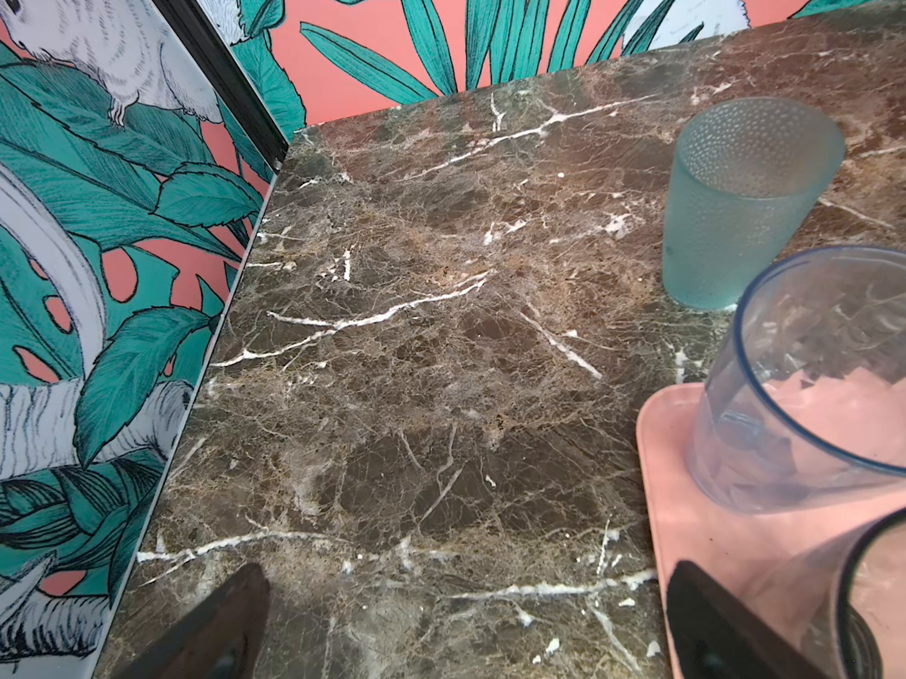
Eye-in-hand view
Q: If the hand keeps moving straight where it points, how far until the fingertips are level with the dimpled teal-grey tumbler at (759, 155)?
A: Estimated 7.2 inches.
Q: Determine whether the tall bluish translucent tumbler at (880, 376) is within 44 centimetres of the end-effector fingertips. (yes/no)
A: yes
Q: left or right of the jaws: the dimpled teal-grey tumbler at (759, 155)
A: That's right.
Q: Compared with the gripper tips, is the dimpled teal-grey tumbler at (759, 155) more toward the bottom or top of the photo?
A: The dimpled teal-grey tumbler at (759, 155) is closer to the top edge than the gripper tips.
